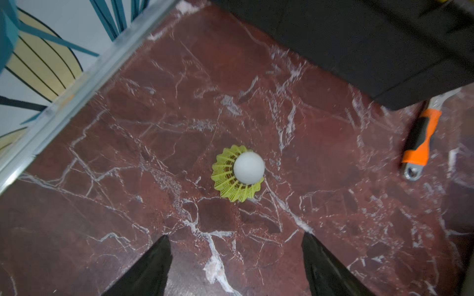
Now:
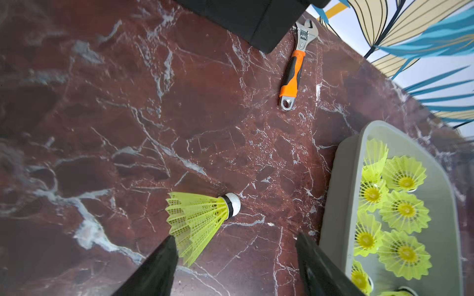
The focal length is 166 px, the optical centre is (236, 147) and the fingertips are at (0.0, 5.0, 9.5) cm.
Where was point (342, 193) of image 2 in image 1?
out of view
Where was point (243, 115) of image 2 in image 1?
[357, 177]
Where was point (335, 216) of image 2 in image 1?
out of view
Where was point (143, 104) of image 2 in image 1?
[266, 155]
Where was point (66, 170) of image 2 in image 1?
[205, 207]
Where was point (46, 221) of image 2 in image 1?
[187, 249]
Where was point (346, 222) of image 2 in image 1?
out of view
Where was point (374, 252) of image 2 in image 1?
out of view
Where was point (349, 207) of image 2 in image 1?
out of view
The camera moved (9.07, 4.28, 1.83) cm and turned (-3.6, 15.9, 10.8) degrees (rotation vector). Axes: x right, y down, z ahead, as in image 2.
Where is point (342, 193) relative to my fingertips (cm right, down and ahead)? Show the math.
Same point in image 1: out of view, so can't triangulate
Depth ≈ 24.0 cm
Right of the camera ≈ 15.3 cm
Down from the camera ≈ 6.3 cm
Offset = (right, down, depth) − fingertips = (15.3, 6.3, 24.0) − (0.0, 5.0, 9.5) = (15.3, 1.3, 14.5) cm
If I closed now, would that point be between the fingertips? no
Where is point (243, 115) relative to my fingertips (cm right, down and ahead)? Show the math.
Same point in image 1: (357, 177)
Lens distortion: small
Corrected for the turn = (357, 177) rotated by (3.6, -15.9, -10.8) degrees = (299, 147)
Shift in x = 299 − 243 = 56 px
Pixels from centre = 299 − 236 = 63 px
Depth = (focal length × move right − pixels from centre × move ahead) ÷ shift = (166 × 9.07 − 63 × 1.83) ÷ 56 = (1505.62 − 115.29) ÷ 56 = 1390.33 ÷ 56 = 24.8 cm
Right of the camera ≈ 1.0 cm
Down from the camera ≈ -4.6 cm
Offset = (right, down, depth) − fingertips = (1.0, -4.6, 24.8) − (0.0, 5.0, 9.5) = (1.0, -9.6, 15.3) cm
If I closed now, would that point be between the fingertips? no
